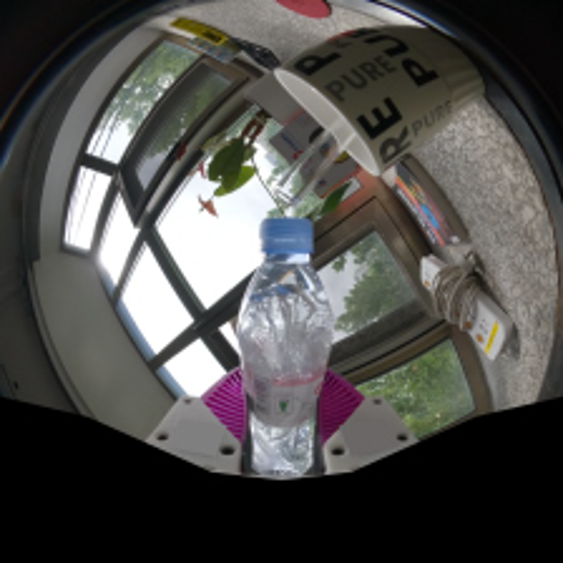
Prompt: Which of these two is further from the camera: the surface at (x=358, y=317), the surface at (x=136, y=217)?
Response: the surface at (x=136, y=217)

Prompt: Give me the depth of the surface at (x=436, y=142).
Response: around 17.8 cm

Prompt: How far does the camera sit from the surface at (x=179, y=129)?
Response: around 91.1 cm

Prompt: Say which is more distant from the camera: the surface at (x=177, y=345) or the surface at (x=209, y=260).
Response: the surface at (x=177, y=345)

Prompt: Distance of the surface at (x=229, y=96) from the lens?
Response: around 71.0 cm

